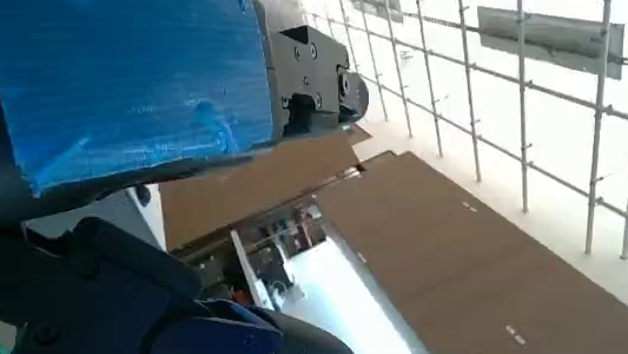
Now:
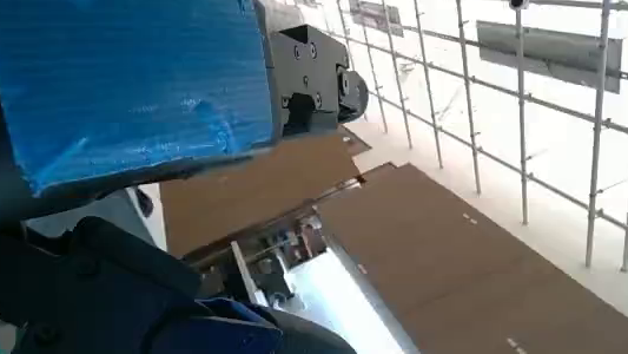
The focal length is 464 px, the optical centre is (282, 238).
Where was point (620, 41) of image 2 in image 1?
[622, 26]
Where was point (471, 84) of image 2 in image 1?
[472, 71]
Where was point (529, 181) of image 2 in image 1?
[529, 169]
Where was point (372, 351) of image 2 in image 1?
[371, 339]
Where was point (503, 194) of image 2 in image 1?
[503, 182]
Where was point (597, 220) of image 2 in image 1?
[597, 207]
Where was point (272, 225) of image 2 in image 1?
[272, 215]
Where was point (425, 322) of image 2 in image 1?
[425, 311]
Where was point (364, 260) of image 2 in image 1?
[364, 248]
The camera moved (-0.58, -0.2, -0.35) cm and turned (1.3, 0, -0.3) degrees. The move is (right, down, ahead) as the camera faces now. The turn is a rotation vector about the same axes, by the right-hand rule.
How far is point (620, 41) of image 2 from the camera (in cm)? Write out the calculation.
Same point in image 1: (622, 26)
Lens distortion: small
Without the rotation = (622, 26) rotated by (-1.3, 0, 0.3) degrees = (620, 40)
Disparity in y = 40 - 41 = -1 px, too small to triangulate
Depth ≈ 230.1 cm
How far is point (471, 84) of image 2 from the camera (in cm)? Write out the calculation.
Same point in image 1: (472, 71)
Lens distortion: small
Without the rotation = (472, 71) rotated by (-1.3, 0, 0.3) degrees = (471, 84)
Disparity in x = 471 - 471 = 0 px, too small to triangulate
Depth ≈ 355.6 cm
